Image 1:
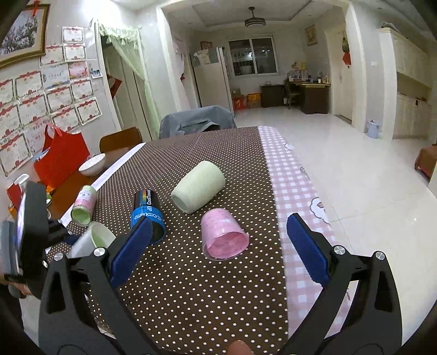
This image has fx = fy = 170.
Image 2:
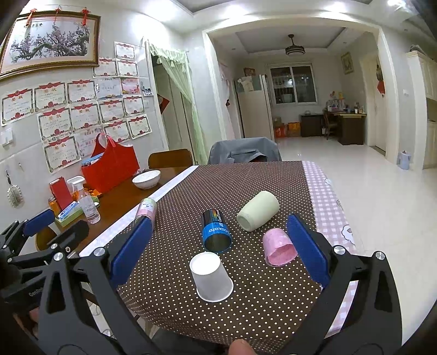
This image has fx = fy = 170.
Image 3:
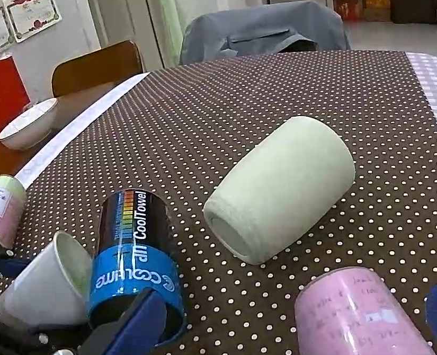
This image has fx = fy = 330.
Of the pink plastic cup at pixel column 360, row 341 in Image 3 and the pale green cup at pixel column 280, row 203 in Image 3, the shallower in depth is the pink plastic cup.
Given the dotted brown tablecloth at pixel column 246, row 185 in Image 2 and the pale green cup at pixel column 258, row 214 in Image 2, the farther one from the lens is the dotted brown tablecloth.
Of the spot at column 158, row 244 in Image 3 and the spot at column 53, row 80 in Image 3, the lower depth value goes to the spot at column 158, row 244 in Image 3.
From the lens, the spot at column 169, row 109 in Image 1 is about 7.6 ft away.
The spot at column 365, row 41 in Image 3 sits 9.9 ft from the camera.
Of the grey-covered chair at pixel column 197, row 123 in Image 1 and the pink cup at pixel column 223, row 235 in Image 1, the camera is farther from the grey-covered chair.
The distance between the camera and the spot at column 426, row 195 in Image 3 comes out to 0.8 ft.
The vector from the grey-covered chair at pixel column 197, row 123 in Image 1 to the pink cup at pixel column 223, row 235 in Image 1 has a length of 3.0 ft.
